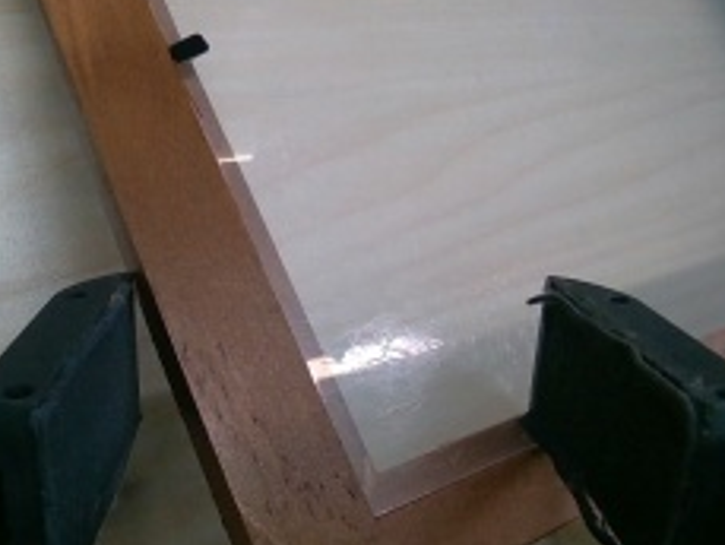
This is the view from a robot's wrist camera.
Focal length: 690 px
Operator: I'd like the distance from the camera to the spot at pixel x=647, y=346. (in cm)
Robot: 7.4 centimeters
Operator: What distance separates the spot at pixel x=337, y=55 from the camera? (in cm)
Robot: 17.2 centimeters
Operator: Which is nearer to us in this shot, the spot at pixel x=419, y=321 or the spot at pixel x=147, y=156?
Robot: The spot at pixel x=147, y=156
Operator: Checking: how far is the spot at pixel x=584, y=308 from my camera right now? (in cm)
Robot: 8.2 centimeters
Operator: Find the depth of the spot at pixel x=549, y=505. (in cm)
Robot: 9.8 centimeters
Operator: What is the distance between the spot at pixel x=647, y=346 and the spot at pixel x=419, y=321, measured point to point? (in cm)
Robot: 8.6 centimeters
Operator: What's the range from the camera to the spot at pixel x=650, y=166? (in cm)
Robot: 21.8 centimeters
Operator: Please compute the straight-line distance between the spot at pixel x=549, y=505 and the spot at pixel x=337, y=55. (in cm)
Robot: 11.8 centimeters
